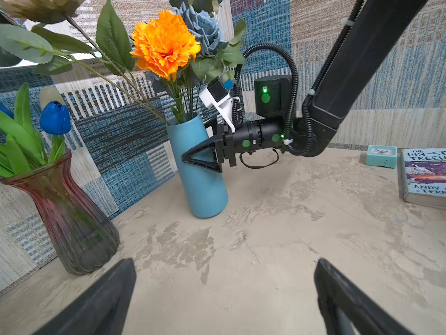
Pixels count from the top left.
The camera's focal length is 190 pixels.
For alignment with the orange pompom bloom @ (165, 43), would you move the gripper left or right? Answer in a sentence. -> The answer is left.
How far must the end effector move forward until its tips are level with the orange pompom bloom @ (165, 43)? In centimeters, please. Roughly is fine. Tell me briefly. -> The orange pompom bloom @ (165, 43): 26 centimetres.
